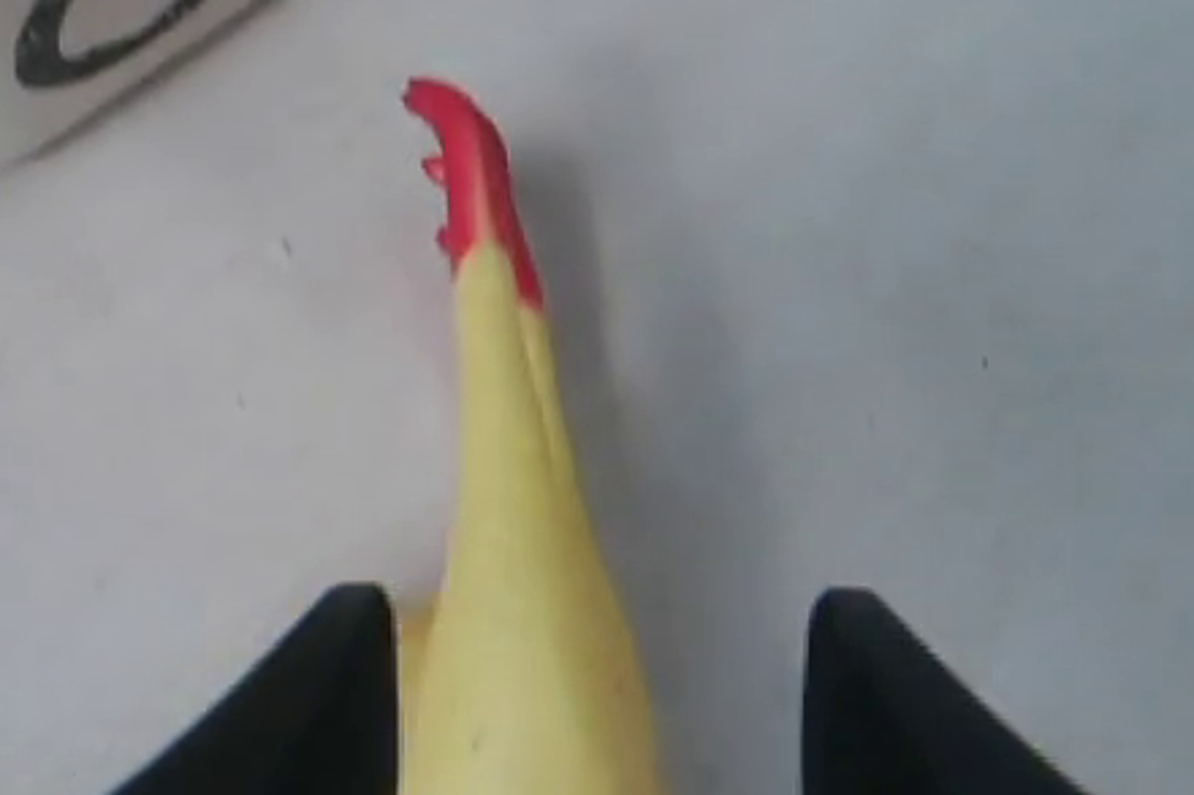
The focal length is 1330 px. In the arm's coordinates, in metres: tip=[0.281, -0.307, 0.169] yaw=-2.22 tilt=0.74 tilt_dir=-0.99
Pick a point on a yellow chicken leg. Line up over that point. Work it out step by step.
Yellow chicken leg: pixel (533, 685)
Where the gripper would land: (350, 745)
Offset right in the picture ≈ 0.019 m
Offset up in the picture ≈ 0.007 m
Picture right, in the arm's axes = (cos(yaw), sin(yaw)) = (cos(-2.22), sin(-2.22)) = (-0.605, -0.797)
Picture up, in the arm's axes = (-sin(yaw), cos(yaw)) = (0.797, -0.605)
Move = offset right × picture right + offset up × picture up = 0.019 × (-0.605, -0.797) + 0.007 × (0.797, -0.605) = (-0.006, -0.019) m
Target = tip + move = (0.281, -0.307) + (-0.006, -0.019) = (0.275, -0.326) m
Length of the move = √((-0.006)² + (-0.019)²) = 0.01992 m
Lined up already (within 0.02 m)? 0.01992 < 0.02, so yes
